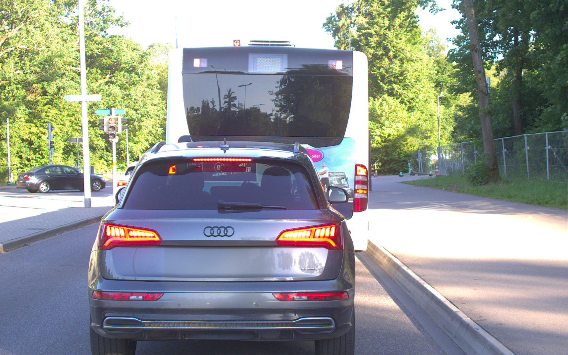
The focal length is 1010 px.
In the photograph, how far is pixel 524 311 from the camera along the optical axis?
8907mm

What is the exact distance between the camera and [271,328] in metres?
6.54

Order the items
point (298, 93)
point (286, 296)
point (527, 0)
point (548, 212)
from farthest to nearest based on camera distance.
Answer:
point (527, 0) → point (548, 212) → point (298, 93) → point (286, 296)

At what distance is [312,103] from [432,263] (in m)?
2.59

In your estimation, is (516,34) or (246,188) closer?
(246,188)

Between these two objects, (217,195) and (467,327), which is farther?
(467,327)

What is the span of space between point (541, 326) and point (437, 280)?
126 inches

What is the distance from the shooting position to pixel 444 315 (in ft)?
31.3

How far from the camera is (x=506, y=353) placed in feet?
23.5

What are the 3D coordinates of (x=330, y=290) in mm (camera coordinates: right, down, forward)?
(318, 751, 6600)

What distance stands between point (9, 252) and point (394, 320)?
8953 millimetres

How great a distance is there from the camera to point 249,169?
698 centimetres

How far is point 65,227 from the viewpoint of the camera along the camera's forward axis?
69.2ft

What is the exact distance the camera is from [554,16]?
4041 centimetres

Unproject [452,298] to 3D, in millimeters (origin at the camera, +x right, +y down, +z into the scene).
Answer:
(1664, 1212, 9910)

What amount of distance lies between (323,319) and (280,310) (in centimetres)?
28

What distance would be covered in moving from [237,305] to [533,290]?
471cm

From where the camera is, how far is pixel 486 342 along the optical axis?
7685 millimetres

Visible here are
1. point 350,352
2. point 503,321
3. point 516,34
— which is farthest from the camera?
point 516,34

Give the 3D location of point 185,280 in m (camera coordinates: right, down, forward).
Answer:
(-0.62, 0.68, 6.53)

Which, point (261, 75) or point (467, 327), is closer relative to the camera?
point (467, 327)

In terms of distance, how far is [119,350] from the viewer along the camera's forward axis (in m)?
7.01

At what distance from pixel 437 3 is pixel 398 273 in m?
32.3
